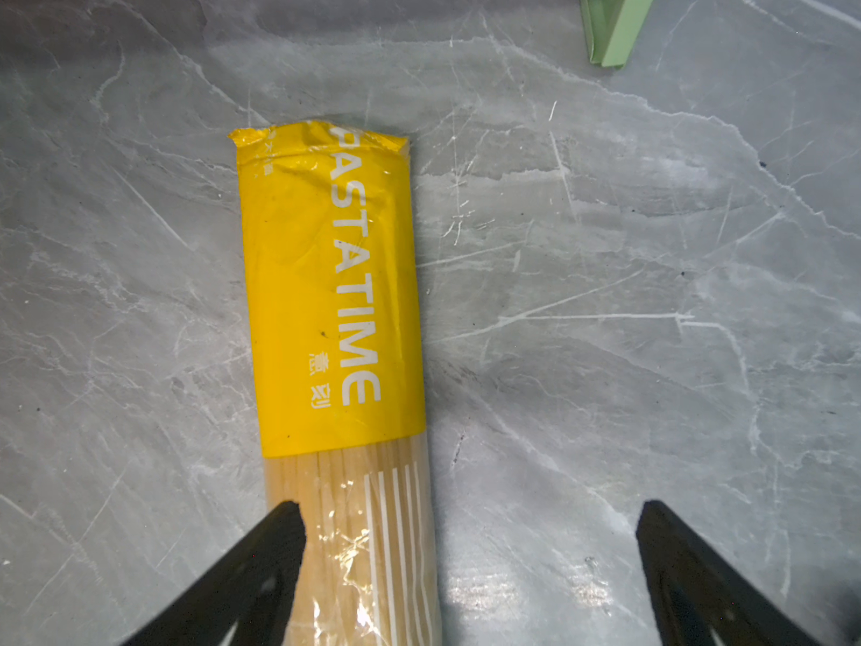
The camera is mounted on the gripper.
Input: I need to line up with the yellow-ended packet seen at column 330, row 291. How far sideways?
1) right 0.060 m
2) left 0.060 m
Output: 2
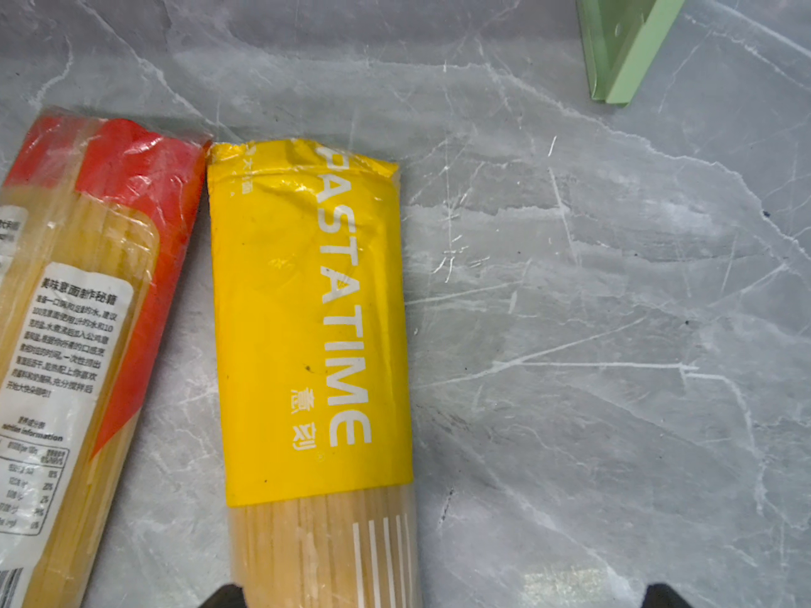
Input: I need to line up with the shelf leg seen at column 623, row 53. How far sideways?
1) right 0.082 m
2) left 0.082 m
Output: 1
